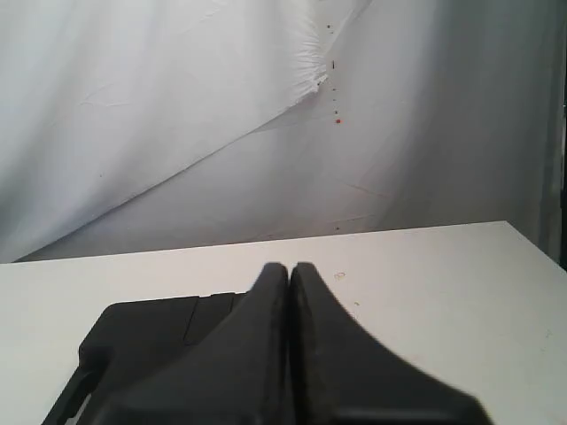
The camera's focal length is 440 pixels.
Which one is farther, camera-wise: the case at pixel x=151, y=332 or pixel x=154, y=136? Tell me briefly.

Pixel x=154, y=136, it's more distant.

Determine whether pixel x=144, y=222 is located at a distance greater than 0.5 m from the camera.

Yep

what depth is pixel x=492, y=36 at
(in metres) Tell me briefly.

Roughly 0.848 m.

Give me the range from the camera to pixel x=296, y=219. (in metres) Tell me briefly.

Somewhere near 0.978 m.

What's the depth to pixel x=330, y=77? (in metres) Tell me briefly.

That's 0.874 m.

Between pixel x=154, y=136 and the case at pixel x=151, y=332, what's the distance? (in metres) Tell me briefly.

Roughly 0.558 m.

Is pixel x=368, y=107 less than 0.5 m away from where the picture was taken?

Nope

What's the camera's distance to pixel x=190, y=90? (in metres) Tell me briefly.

It's 0.871 m away.

